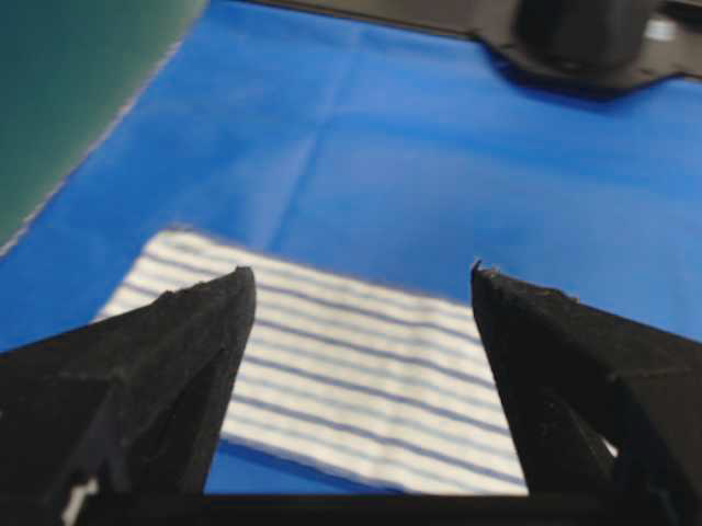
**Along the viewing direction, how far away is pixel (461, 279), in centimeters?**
About 47.2 centimeters.

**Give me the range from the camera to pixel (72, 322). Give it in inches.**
The depth is 16.9 inches.

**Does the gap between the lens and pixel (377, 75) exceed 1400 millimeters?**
no

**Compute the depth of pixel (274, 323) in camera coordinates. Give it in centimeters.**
Depth: 43.8 centimeters.

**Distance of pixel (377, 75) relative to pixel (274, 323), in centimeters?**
Best guess: 30.6 centimeters.

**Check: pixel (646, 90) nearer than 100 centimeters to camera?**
yes

